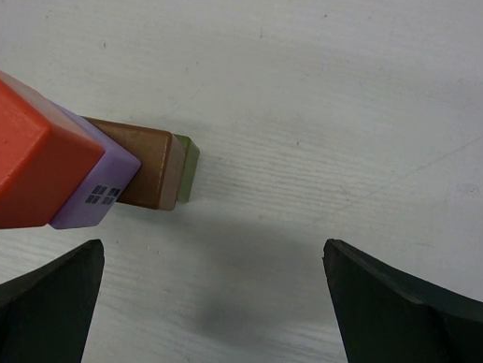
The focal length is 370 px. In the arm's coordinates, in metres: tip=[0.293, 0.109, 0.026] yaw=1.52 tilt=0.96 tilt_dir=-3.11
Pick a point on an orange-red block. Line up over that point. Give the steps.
Orange-red block: pixel (0, 157)
Going straight down, the gripper lands at: (225, 237)
Error right in the picture ~ -0.036 m
Error up in the picture ~ 0.020 m
Picture right, in the arm's axes = (cos(yaw), sin(yaw)) = (cos(1.52), sin(1.52)) = (0.051, 0.999)
Picture up, in the arm's axes = (-sin(yaw), cos(yaw)) = (-0.999, 0.051)
Move = error right * picture right + error up * picture up = -0.036 * (0.051, 0.999) + 0.020 * (-0.999, 0.051) = (-0.022, -0.035) m
Goal = tip + move = (0.293, 0.109) + (-0.022, -0.035) = (0.271, 0.074) m
Length of the move = sqrt((-0.022)**2 + (-0.035)**2) = 0.041 m
Lined up before the move (within 0.02 m)? 0.041 >= 0.02, so no
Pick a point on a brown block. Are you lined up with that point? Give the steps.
Brown block: pixel (153, 186)
Going straight down, the gripper lands at: (225, 237)
Error right in the picture ~ -0.020 m
Error up in the picture ~ 0.020 m
Picture right, in the arm's axes = (cos(yaw), sin(yaw)) = (cos(1.52), sin(1.52)) = (0.051, 0.999)
Picture up, in the arm's axes = (-sin(yaw), cos(yaw)) = (-0.999, 0.051)
Move = error right * picture right + error up * picture up = -0.020 * (0.051, 0.999) + 0.020 * (-0.999, 0.051) = (-0.021, -0.019) m
Goal = tip + move = (0.293, 0.109) + (-0.021, -0.019) = (0.272, 0.090) m
Length of the move = sqrt((-0.021)**2 + (-0.019)**2) = 0.028 m
Lined up (within 0.02 m)? 0.028 >= 0.02, so no
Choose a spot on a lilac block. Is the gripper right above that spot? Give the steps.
Lilac block: pixel (102, 186)
Going straight down, the gripper lands at: (225, 237)
Error right in the picture ~ -0.031 m
Error up in the picture ~ 0.018 m
Picture right, in the arm's axes = (cos(yaw), sin(yaw)) = (cos(1.52), sin(1.52)) = (0.051, 0.999)
Picture up, in the arm's axes = (-sin(yaw), cos(yaw)) = (-0.999, 0.051)
Move = error right * picture right + error up * picture up = -0.031 * (0.051, 0.999) + 0.018 * (-0.999, 0.051) = (-0.020, -0.030) m
Goal = tip + move = (0.293, 0.109) + (-0.020, -0.030) = (0.273, 0.079) m
Length of the move = sqrt((-0.020)**2 + (-0.030)**2) = 0.036 m
Lined up (within 0.02 m)? 0.036 >= 0.02, so no
